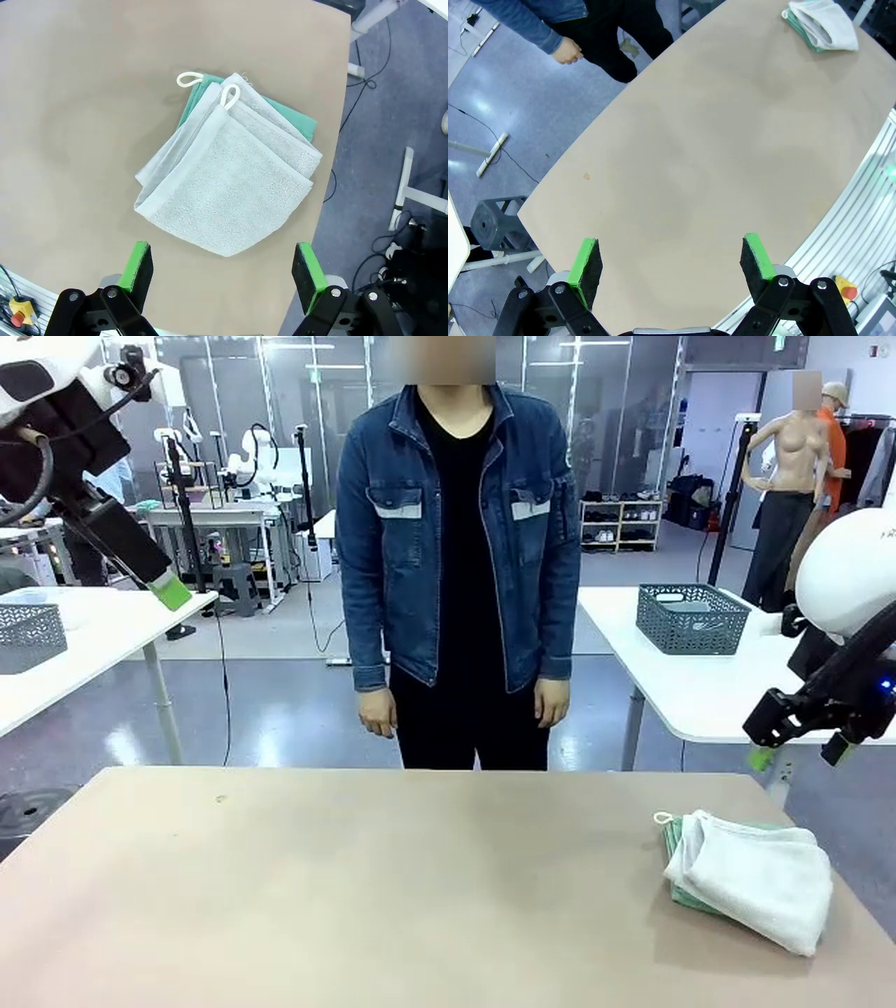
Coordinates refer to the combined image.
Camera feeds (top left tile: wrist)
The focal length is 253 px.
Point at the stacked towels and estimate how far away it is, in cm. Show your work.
Pixel: (231, 190)
Opposite edges: (196, 244), (260, 96)
Span in pixels = √((260 − 196)² + (244 − 96)²) = 161 px
Actual span ≈ 20.7 cm
Distance = focal length × actual span ÷ span in pixels = 253 × 20.7 ÷ 161 = 32.5 cm
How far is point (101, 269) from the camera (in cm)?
37.8
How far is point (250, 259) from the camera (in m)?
0.372
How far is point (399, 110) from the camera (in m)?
1.206
